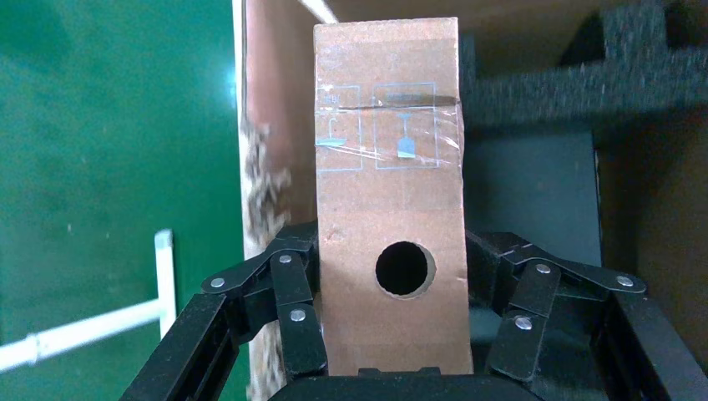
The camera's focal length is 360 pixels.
Work out how far pixel 79,265 is from the camera's viewpoint. (in centimeters)
=> From the viewpoint of this photo, pixel 79,265 is 58.9cm away.
Tell me the distance from the camera to pixel 145,252. (in centimeters)
=> From the viewpoint of this photo, pixel 145,252 is 54.9cm away.
Estimate how far from the lens pixel 101,229 is. (in centimeters)
=> The camera depth at pixel 101,229 is 57.1cm.
Need depth of pixel 553,206 from the camera. (in centimeters)
=> Looking through the camera, pixel 553,206 is about 40.0cm away.
Depth estimate for pixel 198,152, please. (in centimeters)
=> The depth of pixel 198,152 is 50.5cm.
What's the range from the camera to pixel 202,272? (in centimeters)
=> Pixel 202,272 lies at roughly 52.3cm from the camera.
need distance pixel 198,152 to pixel 145,252
(in centimeters)
=> Going straight from pixel 198,152 to pixel 145,252 covers 18.2cm.
